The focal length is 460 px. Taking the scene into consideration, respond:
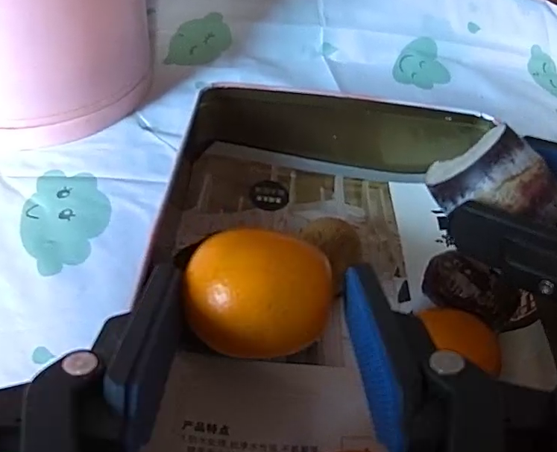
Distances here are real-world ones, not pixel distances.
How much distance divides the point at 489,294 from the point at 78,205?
0.177 metres

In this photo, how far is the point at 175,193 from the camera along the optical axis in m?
0.163

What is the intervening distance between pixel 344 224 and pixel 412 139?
71 mm

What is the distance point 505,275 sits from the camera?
0.389ft

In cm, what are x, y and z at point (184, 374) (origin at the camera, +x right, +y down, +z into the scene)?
(-3.2, 5.2, 15.0)

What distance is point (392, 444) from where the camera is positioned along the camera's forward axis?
74 millimetres

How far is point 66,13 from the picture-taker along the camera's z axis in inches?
7.61

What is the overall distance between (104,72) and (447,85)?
24.9 centimetres

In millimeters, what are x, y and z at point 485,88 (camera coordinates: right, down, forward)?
(166, -105, 324)

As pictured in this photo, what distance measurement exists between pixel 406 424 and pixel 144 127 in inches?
8.72

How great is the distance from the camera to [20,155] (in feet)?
0.715

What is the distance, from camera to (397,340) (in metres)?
0.089

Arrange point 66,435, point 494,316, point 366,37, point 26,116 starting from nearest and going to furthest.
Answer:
point 66,435 < point 494,316 < point 26,116 < point 366,37

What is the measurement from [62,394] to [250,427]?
0.084 m

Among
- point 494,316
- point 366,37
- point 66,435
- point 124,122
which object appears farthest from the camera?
point 366,37

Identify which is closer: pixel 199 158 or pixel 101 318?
pixel 101 318

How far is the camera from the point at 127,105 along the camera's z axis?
25.1 cm

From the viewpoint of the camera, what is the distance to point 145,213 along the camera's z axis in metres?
0.202

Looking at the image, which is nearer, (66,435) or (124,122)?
(66,435)

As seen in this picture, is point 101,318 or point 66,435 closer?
point 66,435

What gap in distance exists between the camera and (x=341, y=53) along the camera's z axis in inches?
13.00

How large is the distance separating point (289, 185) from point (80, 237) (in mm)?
101

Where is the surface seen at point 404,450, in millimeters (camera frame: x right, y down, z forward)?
(21, 39, 70)
